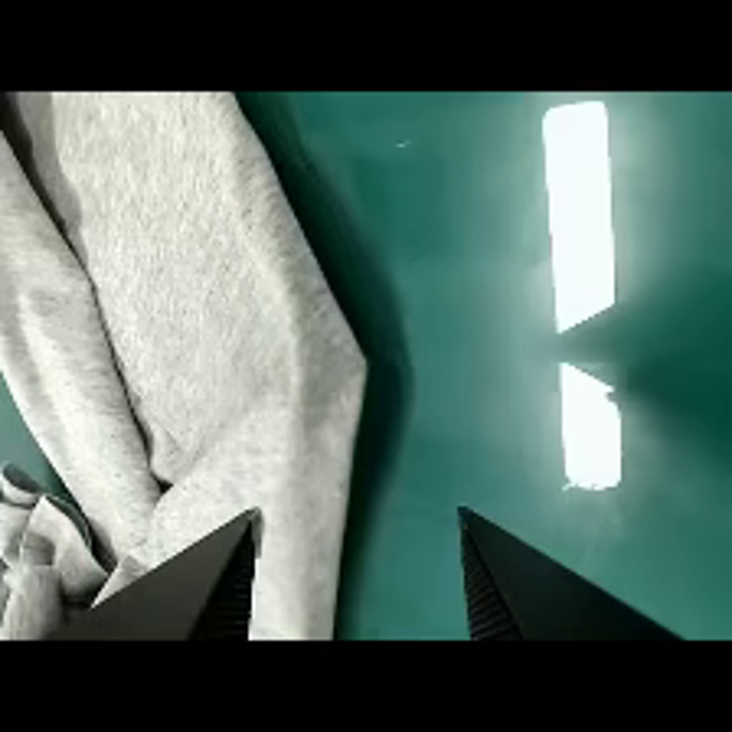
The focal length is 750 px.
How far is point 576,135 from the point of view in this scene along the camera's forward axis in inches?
6.48

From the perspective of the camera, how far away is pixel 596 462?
18.8 cm

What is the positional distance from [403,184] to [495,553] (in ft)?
0.34

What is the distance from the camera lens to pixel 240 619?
14.9cm

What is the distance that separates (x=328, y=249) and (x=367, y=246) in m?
0.01

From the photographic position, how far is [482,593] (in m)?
0.15

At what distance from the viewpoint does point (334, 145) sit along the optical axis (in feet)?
0.67

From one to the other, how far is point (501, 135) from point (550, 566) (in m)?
0.10

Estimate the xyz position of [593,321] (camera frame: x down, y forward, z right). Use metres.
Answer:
(-0.020, 0.176, 0.065)

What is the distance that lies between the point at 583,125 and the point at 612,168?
0.01m

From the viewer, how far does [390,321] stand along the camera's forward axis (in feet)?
0.70

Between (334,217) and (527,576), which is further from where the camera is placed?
(334,217)

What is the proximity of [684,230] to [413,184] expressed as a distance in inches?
2.61

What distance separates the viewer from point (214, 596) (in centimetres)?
13.0

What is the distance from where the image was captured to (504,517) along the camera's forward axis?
21.1 centimetres

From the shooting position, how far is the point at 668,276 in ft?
0.53

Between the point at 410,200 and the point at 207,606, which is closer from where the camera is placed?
the point at 207,606

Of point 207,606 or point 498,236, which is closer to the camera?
point 207,606

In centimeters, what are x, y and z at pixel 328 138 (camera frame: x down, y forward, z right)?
(-7.3, 20.4, 0.3)

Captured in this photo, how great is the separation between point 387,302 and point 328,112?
5.3 cm

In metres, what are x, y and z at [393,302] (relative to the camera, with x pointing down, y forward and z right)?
(-0.029, 0.210, 0.021)
